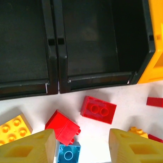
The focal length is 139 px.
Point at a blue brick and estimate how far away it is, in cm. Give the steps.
Pixel: (68, 155)
Endpoints: (57, 153), (79, 154)
Size in pixels = √((79 − 57)² + (154 − 153)²) = 22 px
True size ≈ 3.2 cm
Depth = focal length × true size ÷ size in pixels = 139 × 3.2 ÷ 22 = 20.2 cm
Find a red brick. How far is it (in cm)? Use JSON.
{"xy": [98, 109], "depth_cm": 21.1}
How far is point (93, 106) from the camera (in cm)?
21.3
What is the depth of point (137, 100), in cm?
24.9
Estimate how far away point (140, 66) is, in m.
0.189
